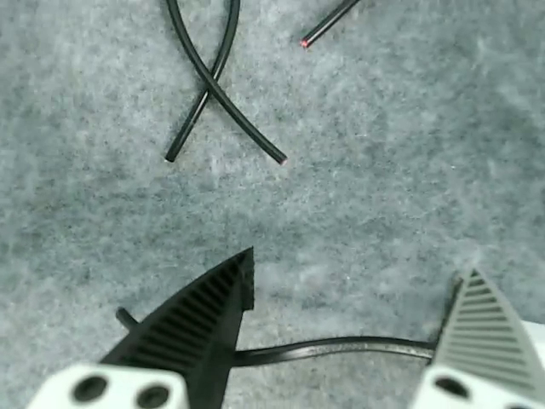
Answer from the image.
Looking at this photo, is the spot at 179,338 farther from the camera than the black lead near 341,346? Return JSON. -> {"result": false}
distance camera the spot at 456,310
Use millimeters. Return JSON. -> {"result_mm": 99}
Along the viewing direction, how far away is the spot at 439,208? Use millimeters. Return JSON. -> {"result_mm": 129}
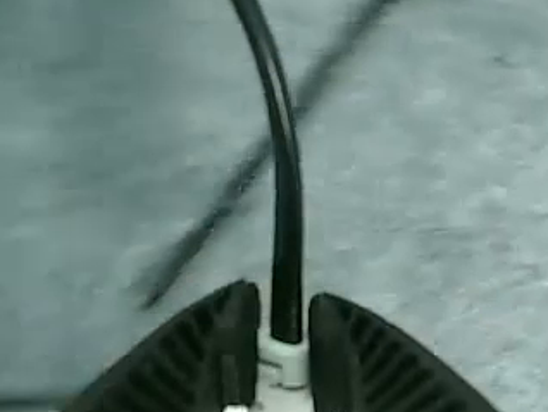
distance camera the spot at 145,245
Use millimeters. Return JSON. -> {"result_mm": 221}
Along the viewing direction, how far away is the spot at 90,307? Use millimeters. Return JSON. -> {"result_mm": 227}
